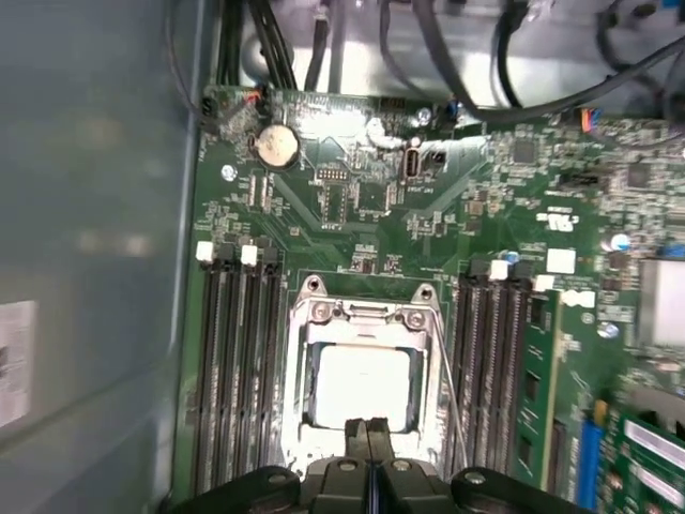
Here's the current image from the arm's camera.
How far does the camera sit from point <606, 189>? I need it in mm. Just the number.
211
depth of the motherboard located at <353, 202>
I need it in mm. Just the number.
213
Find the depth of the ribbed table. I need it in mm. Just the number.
no ribbed table visible
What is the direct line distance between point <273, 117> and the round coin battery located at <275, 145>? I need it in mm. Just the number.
17
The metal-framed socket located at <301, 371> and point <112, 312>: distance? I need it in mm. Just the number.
93
